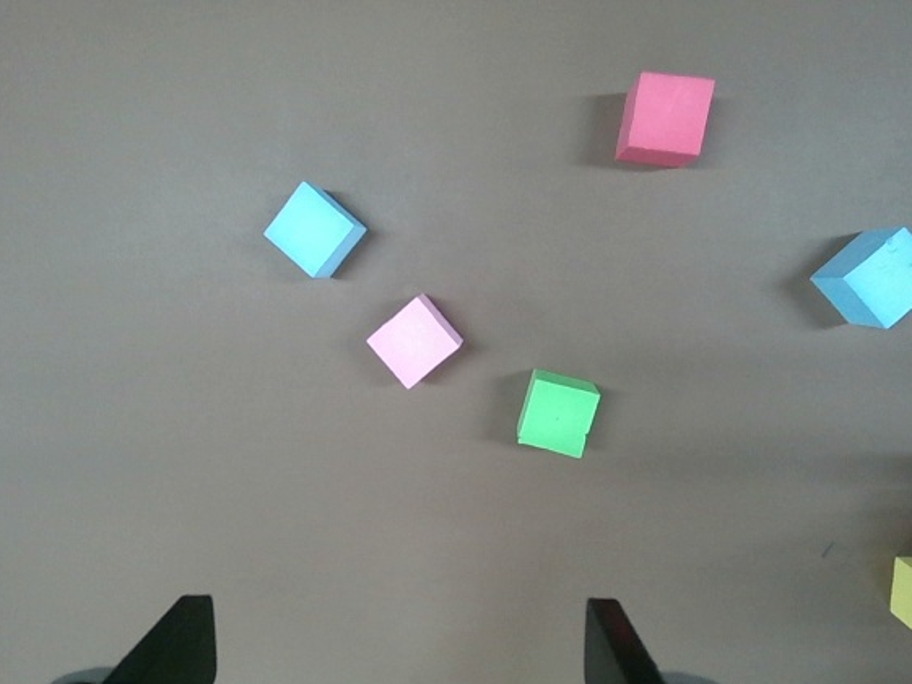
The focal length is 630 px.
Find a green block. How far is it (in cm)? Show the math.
Position in the image: (555, 423)
Edges: (524, 405), (590, 422)
Span in pixels = √((590 − 524)² + (422 − 405)²) = 68 px
True span ≈ 6.1 cm
Depth = focal length × true span / span in pixels = 630 × 6.1 / 68 = 56.5 cm
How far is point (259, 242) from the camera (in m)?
0.623
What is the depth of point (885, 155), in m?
0.559
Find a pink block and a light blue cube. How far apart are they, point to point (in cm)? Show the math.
Pink block: at (418, 337), depth ≈ 56.8 cm
Light blue cube: at (883, 272), depth ≈ 52.3 cm
Gap across the image ≈ 39.4 cm
Depth gap = 56.8 − 52.3 = 4.5 cm
Straight-line distance = √(gap across the image² + depth gap²) = √(39.4² + 4.5²) = 39.7 cm
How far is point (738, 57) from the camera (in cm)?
55.4
